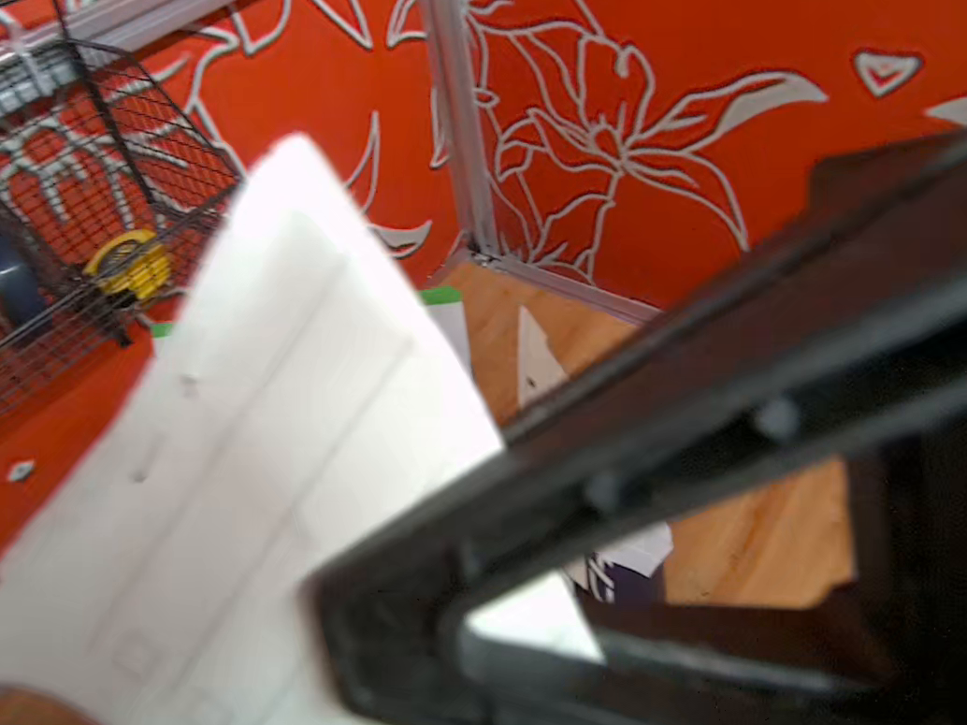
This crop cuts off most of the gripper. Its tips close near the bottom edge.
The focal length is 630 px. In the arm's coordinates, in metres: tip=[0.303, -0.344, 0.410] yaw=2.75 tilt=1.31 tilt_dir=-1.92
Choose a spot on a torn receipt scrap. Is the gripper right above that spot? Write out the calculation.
Torn receipt scrap: pixel (301, 416)
Spot straight below the gripper: (453, 717)
Offset right in the picture: about -0.005 m
Offset up in the picture: about 0.008 m
Picture right, in the arm's axes = (cos(yaw), sin(yaw)) = (cos(2.75), sin(2.75)) = (-0.924, 0.382)
Picture up, in the arm's axes = (-sin(yaw), cos(yaw)) = (-0.382, -0.924)
Move = offset right * picture right + offset up * picture up = -0.005 * (-0.924, 0.382) + 0.008 * (-0.382, -0.924) = (0.002, -0.009) m
Target = tip + move = (0.303, -0.344) + (0.002, -0.009) = (0.305, -0.353) m
Length of the move = sqrt(0.002^2 + (-0.009)^2) = 0.009 m
Lined up (within 0.02 m)? 0.009 < 0.02, so yes
